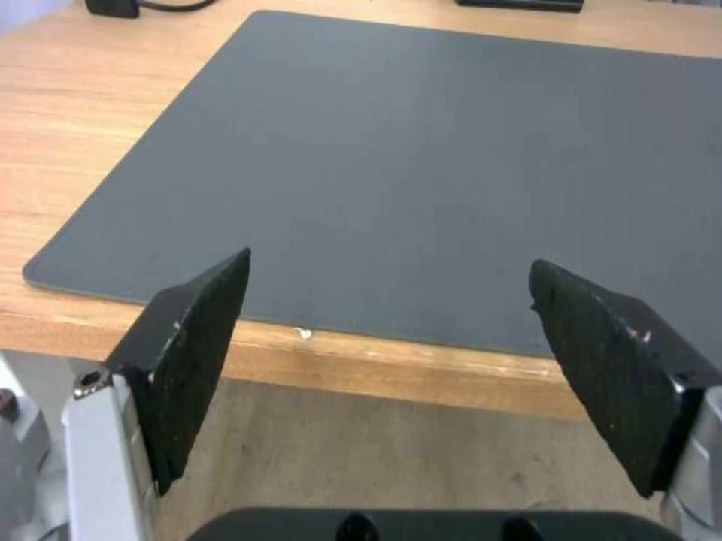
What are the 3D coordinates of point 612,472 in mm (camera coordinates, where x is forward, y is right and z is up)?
(943, 669, -388)

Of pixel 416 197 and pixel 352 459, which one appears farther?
pixel 352 459

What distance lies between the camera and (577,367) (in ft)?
0.34

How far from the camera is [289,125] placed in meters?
0.29

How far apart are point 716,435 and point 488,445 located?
3.303 feet

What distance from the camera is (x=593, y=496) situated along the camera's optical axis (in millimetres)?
906

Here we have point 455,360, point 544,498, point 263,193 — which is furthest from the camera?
point 544,498

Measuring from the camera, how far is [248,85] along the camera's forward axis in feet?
1.09

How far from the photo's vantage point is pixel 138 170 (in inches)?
9.69

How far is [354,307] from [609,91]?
0.35 metres

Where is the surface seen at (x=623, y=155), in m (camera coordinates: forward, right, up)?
(0.286, 0.211, 0.070)

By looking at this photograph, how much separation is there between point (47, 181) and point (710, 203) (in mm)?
456

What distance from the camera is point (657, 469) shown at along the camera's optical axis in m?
0.08

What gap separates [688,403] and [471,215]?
0.17 m

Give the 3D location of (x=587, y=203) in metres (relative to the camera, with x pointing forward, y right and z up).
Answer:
(0.246, 0.157, 0.036)

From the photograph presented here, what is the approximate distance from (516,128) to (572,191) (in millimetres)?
73

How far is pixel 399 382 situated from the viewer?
6.89 inches

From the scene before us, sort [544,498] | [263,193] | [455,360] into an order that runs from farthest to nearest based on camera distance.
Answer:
[544,498] → [263,193] → [455,360]

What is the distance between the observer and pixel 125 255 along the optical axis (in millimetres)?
198

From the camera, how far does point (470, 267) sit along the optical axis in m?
0.20

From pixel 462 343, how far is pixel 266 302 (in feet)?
0.32

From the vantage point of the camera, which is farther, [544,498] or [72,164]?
[544,498]

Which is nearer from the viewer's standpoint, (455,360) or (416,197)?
(455,360)
